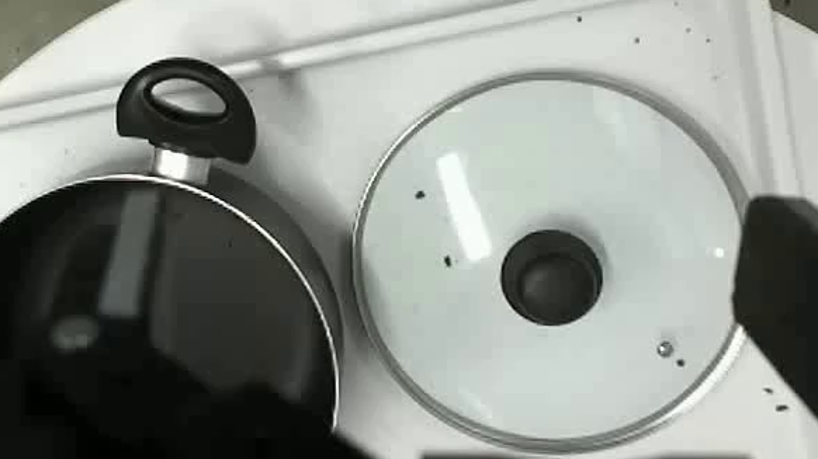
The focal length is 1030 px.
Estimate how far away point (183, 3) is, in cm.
68.1
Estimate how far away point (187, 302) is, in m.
0.717
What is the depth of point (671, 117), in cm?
63.5
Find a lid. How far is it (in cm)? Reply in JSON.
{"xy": [553, 205], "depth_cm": 66.2}
